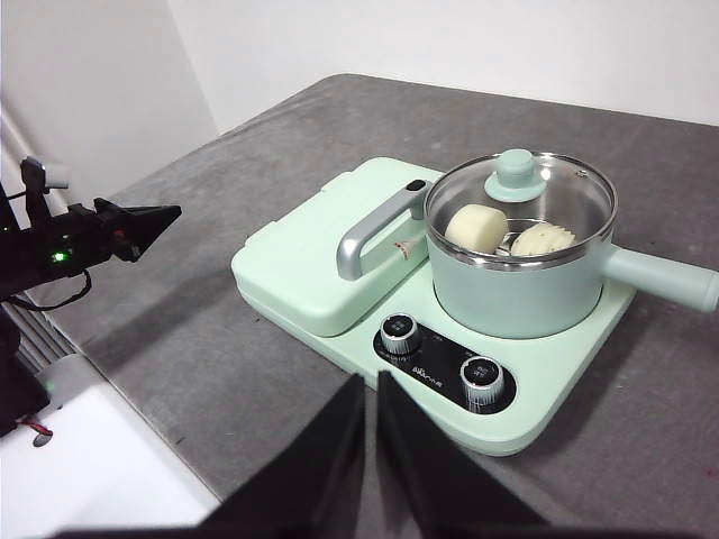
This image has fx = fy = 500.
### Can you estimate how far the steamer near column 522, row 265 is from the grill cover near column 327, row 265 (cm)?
19.7

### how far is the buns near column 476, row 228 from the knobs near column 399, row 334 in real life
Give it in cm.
11.7

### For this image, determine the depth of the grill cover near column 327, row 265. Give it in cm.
50.2

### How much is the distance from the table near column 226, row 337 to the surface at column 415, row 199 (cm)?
26.7

